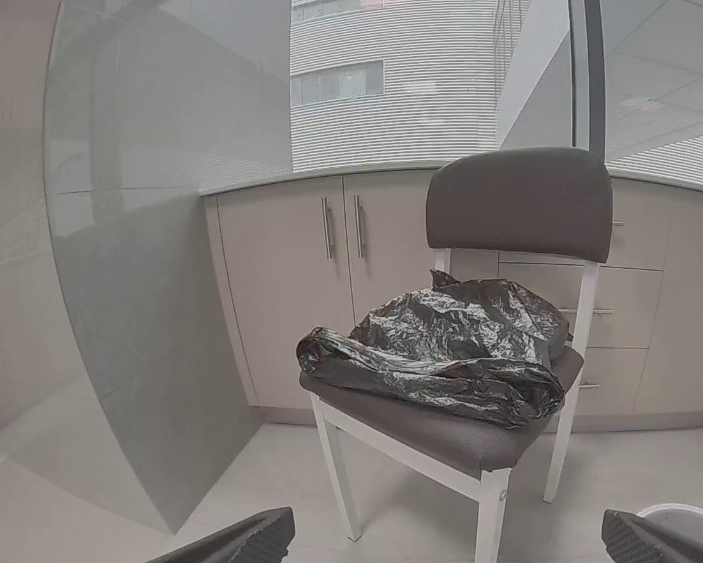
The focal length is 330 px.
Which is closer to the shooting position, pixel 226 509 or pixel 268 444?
pixel 226 509

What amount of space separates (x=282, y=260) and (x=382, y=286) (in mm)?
284

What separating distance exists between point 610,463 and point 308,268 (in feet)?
3.39

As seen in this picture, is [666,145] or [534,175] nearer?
[534,175]

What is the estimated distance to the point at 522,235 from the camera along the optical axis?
0.57 meters

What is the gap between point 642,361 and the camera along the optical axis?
66.4 cm

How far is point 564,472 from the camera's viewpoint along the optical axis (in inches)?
26.51

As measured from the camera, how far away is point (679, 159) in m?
0.91

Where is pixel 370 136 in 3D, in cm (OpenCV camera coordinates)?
(5.3, -55.8, 126.5)

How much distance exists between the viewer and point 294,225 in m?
0.89

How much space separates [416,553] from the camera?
55.2cm

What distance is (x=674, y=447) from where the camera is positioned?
619 mm

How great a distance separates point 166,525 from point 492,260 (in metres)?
1.07

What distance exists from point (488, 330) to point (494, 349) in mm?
39

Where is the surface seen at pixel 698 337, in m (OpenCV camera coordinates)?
(0.954, 0.108, 0.589)

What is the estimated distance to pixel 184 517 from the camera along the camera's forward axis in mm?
729

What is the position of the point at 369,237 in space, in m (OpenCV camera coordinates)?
(0.042, -0.109, 0.842)

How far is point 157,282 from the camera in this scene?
79.9cm

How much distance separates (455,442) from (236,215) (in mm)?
836

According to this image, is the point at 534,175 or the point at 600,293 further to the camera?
the point at 600,293

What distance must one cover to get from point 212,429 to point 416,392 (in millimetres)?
796
